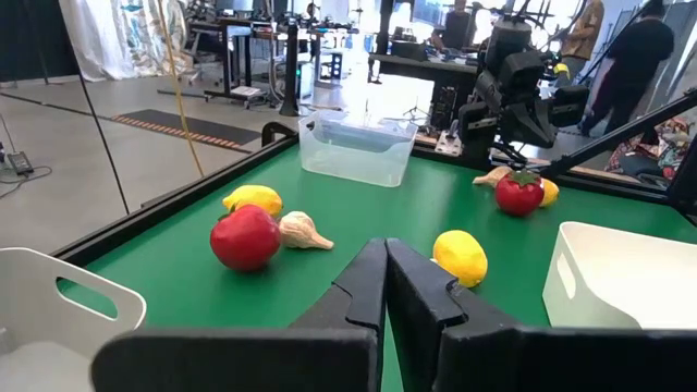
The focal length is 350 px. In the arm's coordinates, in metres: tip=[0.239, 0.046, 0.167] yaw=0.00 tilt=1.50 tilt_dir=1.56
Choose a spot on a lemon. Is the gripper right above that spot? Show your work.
Lemon: pixel (459, 252)
Spot straight below the gripper: below the image
Offset right in the image ≈ 0.115 m
Offset up in the image ≈ 0.221 m
Image right, in the arm's axes = (cos(yaw), sin(yaw)) = (cos(0.00), sin(0.00)) = (1.000, 0.000)
Image up, in the arm's axes = (-sin(yaw), cos(yaw)) = (0.000, 1.000)
Move = offset right × image right + offset up × image up = 0.115 × (1.000, 0.000) + 0.221 × (0.000, 1.000) = (0.115, 0.221) m
New position = tip + move = (0.239, 0.046) + (0.115, 0.221) = (0.354, 0.267) m
Length of the move = √(0.115² + 0.221²) = 0.249 m
Lined up (within 0.02 m)? 0.249 ≥ 0.02, so no
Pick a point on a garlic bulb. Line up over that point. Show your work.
Garlic bulb: pixel (301, 235)
Spot straight below the gripper: below the image
Offset right in the image ≈ -0.052 m
Offset up in the image ≈ 0.253 m
Image right, in the arm's axes = (cos(yaw), sin(yaw)) = (cos(0.00), sin(0.00)) = (1.000, 0.000)
Image up, in the arm's axes = (-sin(yaw), cos(yaw)) = (0.000, 1.000)
Move = offset right × image right + offset up × image up = -0.052 × (1.000, 0.000) + 0.253 × (0.000, 1.000) = (-0.052, 0.253) m
New position = tip + move = (0.239, 0.046) + (-0.052, 0.253) = (0.187, 0.299) m
Length of the move = √((-0.052)² + 0.253²) = 0.258 m
Lined up already (within 0.02 m)? 0.258 ≥ 0.02, so no
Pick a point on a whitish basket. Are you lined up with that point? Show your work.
Whitish basket: pixel (54, 332)
Spot straight below the gripper: below the image
Offset right in the image ≈ -0.212 m
Offset up in the image ≈ 0.102 m
Image right, in the arm's axes = (cos(yaw), sin(yaw)) = (cos(0.00), sin(0.00)) = (1.000, 0.000)
Image up, in the arm's axes = (-sin(yaw), cos(yaw)) = (0.000, 1.000)
Move = offset right × image right + offset up × image up = -0.212 × (1.000, 0.000) + 0.102 × (0.000, 1.000) = (-0.212, 0.102) m
New position = tip + move = (0.239, 0.046) + (-0.212, 0.102) = (0.027, 0.148) m
Length of the move = √((-0.212)² + 0.102²) = 0.235 m
Lined up (within 0.02 m)? 0.235 ≥ 0.02, so no
